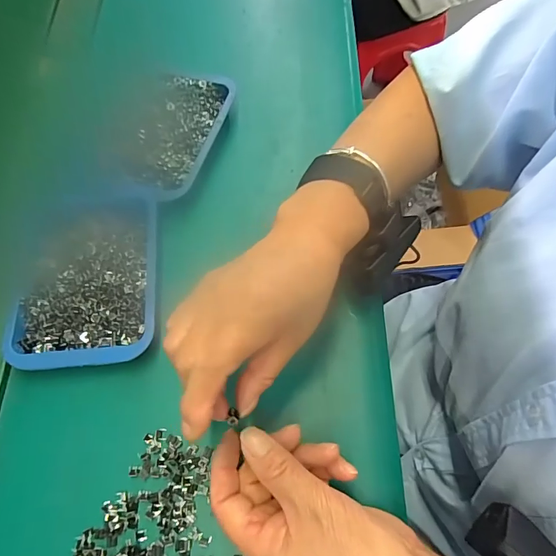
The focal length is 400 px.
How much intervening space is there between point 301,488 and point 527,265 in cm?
18.3

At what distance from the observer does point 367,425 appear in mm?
297

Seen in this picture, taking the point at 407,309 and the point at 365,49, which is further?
the point at 365,49

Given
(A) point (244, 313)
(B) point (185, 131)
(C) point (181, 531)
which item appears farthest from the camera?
(B) point (185, 131)

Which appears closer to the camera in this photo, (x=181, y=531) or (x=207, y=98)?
(x=181, y=531)

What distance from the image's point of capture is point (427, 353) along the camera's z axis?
1.406 feet

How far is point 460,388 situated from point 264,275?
187mm

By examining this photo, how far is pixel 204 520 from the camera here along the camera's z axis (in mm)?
259

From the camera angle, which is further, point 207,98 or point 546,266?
point 207,98

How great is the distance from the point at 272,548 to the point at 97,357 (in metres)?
0.184

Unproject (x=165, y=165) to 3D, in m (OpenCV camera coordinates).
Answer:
(-0.103, -0.101, 0.372)

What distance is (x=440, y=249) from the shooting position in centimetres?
99.8

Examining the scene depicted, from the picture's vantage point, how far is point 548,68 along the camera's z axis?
0.232 metres

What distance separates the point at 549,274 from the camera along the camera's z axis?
228 millimetres

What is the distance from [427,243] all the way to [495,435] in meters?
0.782

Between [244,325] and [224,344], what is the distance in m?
0.014

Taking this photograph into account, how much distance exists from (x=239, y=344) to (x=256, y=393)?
49mm

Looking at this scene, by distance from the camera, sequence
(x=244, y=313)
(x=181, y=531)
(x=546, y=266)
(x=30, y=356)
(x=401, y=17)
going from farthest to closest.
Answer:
(x=401, y=17), (x=30, y=356), (x=181, y=531), (x=546, y=266), (x=244, y=313)

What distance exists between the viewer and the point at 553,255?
0.745 feet

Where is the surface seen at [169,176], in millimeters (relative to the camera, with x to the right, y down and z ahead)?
(-99, -91, 371)

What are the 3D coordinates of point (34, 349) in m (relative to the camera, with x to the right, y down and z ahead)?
(-0.192, 0.057, 0.306)

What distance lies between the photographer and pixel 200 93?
1.333 ft

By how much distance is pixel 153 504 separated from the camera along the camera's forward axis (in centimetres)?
26.2
